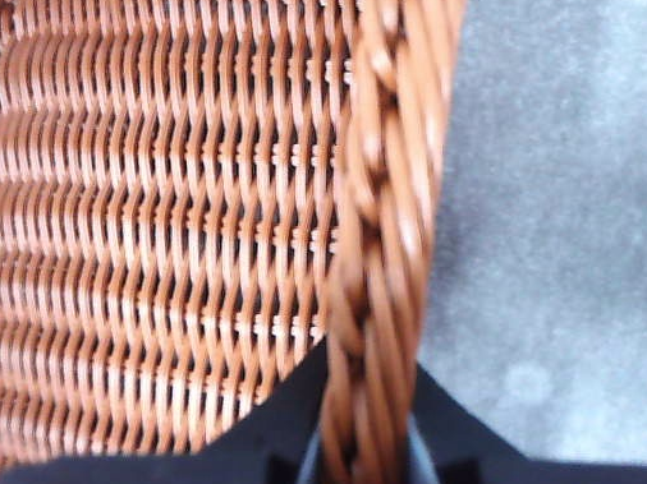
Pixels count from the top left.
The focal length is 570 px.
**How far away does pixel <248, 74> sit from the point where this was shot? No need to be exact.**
16 cm

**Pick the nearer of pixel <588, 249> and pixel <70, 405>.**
pixel <588, 249>

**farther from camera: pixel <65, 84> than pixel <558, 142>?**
yes

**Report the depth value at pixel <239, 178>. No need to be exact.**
16 cm

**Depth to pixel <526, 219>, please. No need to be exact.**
14 cm

